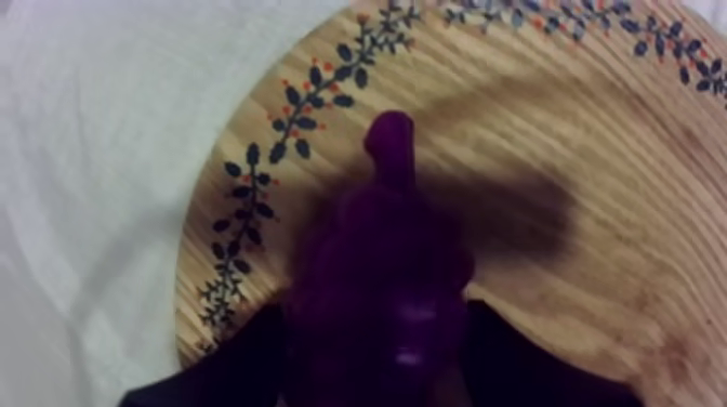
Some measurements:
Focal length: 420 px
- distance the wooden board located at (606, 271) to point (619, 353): 0.041 m
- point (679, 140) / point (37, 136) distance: 0.347 m
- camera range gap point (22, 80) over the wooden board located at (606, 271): 0.053 m
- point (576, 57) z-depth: 0.144 m
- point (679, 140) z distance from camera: 0.139 m
